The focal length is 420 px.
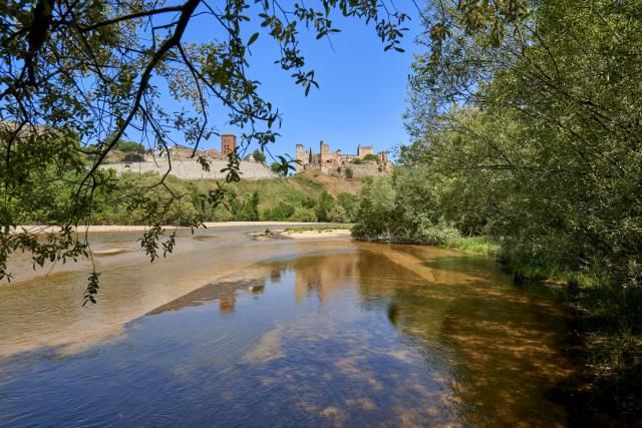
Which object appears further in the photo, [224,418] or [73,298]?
[73,298]

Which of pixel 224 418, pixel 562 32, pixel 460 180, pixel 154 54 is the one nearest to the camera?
pixel 154 54

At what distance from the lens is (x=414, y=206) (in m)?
36.8

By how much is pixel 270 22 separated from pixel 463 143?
12370mm

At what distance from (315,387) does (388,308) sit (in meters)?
6.40

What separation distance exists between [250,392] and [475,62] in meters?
9.53

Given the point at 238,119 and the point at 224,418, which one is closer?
the point at 238,119

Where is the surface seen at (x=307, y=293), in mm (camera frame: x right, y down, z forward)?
(-543, 3175, 16734)

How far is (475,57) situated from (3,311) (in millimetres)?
16319

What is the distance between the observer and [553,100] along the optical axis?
9062mm

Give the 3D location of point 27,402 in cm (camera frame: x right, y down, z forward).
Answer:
(-507, 326, 722)

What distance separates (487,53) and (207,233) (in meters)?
52.3

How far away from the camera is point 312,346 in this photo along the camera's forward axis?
10156 millimetres

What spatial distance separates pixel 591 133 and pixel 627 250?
7.85 ft

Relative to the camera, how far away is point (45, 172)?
5.05 meters

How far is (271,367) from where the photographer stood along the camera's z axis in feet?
28.9

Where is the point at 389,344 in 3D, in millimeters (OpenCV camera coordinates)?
(1684, 3195, 10234)

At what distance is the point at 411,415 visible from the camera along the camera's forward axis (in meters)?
6.74

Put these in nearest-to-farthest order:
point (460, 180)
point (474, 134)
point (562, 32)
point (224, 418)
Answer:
point (224, 418), point (562, 32), point (474, 134), point (460, 180)

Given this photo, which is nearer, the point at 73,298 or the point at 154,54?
the point at 154,54

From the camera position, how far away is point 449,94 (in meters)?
11.7

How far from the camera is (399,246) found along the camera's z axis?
36.8 m

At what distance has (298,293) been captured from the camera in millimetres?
16719
